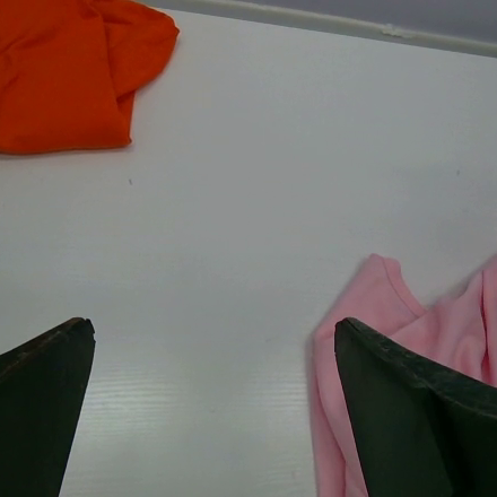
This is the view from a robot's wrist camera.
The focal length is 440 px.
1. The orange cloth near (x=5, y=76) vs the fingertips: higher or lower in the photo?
The orange cloth near (x=5, y=76) is higher in the photo.
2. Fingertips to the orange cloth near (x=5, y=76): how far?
39.7 cm from the fingertips.
